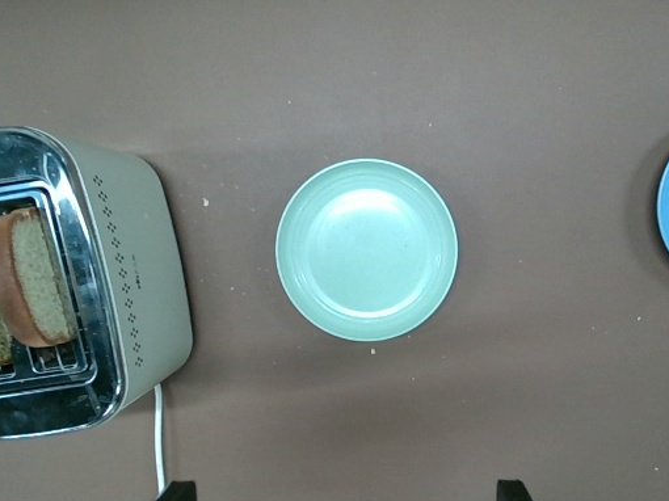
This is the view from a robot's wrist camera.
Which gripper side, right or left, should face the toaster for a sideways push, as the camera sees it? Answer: Left.
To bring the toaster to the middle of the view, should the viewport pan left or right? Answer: Left.
